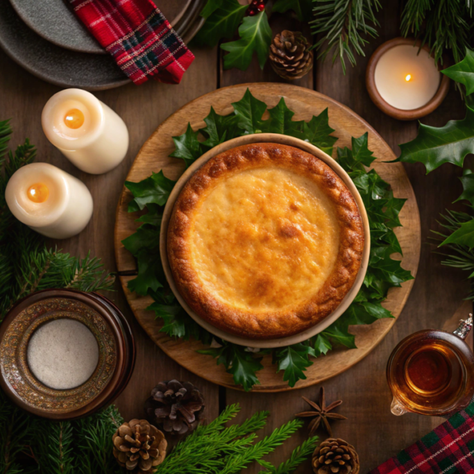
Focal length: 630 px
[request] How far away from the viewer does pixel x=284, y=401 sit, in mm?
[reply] 622 mm
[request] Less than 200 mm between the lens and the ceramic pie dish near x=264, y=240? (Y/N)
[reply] N
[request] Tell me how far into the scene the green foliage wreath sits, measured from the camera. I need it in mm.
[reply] 590 mm
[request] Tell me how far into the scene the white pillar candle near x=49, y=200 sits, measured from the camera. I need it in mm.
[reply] 562 mm
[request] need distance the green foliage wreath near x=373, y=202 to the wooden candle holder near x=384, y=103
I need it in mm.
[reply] 103 mm
